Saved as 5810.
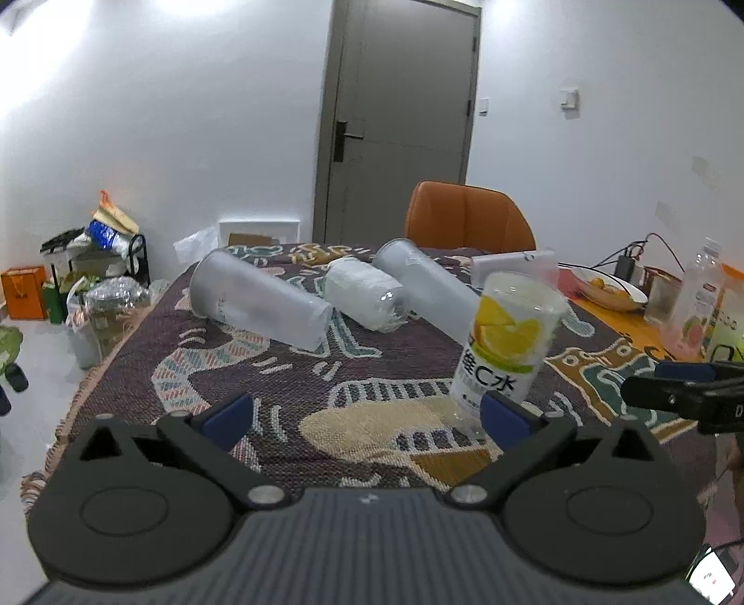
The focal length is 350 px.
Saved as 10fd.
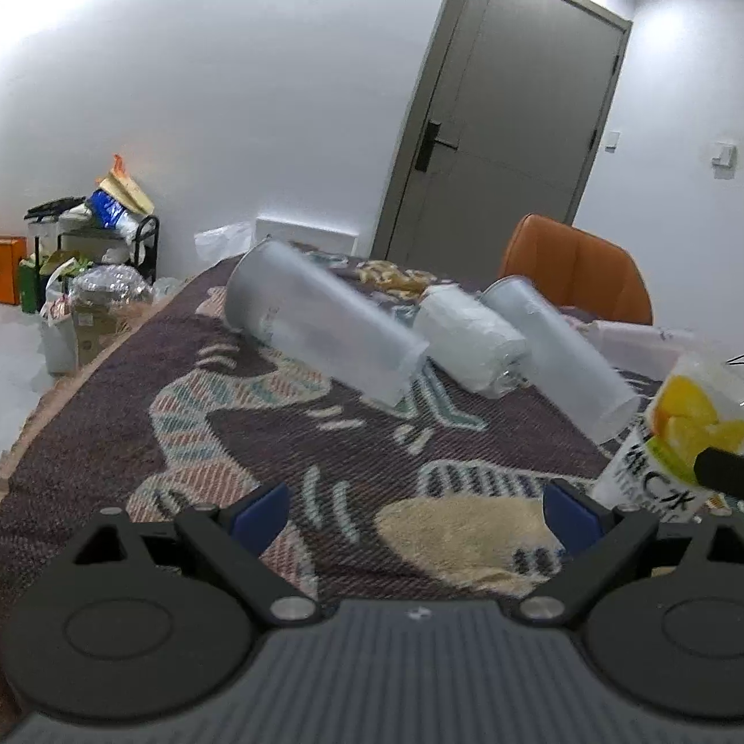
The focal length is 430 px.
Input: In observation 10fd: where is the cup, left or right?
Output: right
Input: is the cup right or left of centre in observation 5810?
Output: left
